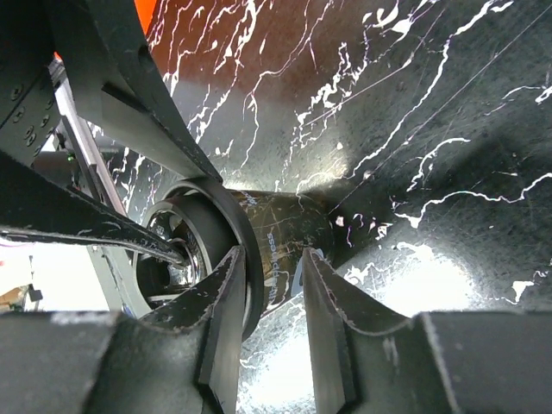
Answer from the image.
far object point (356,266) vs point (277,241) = Point (356,266).
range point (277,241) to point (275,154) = 10.4 centimetres.
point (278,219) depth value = 17.7 centimetres.
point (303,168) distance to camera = 24.0 centimetres.
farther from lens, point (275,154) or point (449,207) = Point (275,154).
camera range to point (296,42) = 23.1 centimetres.
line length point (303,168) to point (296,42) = 8.7 centimetres.
